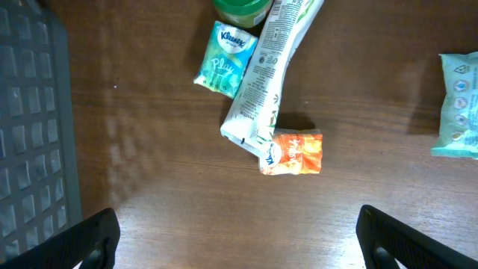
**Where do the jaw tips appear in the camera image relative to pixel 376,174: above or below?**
In the camera image, the jaw tips are below pixel 376,174.

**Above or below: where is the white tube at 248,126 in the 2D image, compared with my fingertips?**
The white tube at 248,126 appears above the fingertips in the 2D image.

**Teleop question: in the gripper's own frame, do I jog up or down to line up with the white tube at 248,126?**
The gripper should go down.

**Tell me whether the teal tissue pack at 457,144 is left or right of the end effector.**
The teal tissue pack at 457,144? right.

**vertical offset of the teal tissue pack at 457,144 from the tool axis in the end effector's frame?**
Shift 4.9 cm down.

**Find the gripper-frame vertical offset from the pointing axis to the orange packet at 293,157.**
The gripper should go 8.0 cm down.

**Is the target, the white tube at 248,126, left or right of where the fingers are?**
Right, no doubt.

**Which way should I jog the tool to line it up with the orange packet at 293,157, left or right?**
My answer: right.

